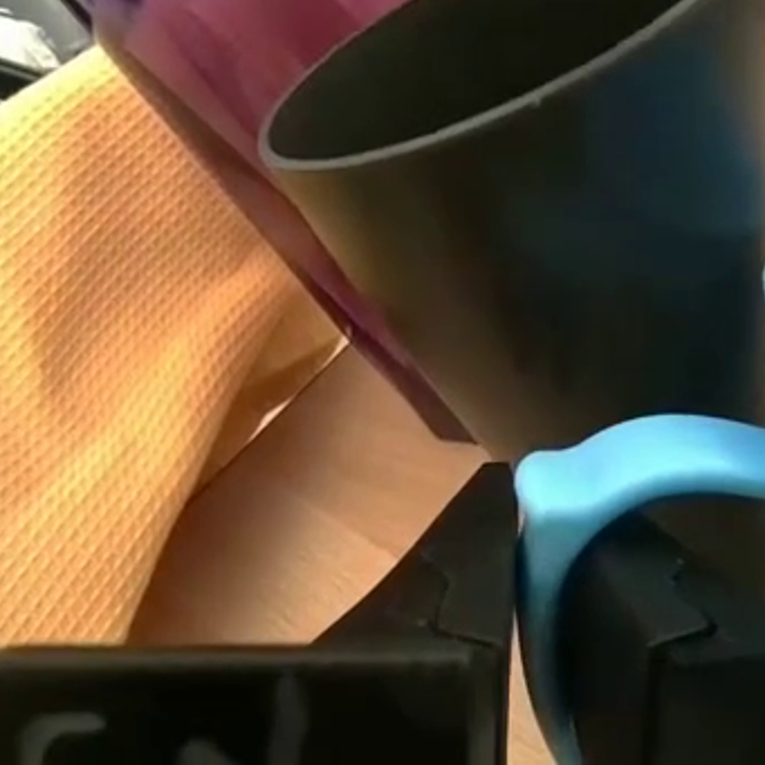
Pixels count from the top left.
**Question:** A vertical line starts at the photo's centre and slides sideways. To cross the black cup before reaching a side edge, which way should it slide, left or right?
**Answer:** Right.

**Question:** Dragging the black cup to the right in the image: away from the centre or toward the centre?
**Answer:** Away from the centre.

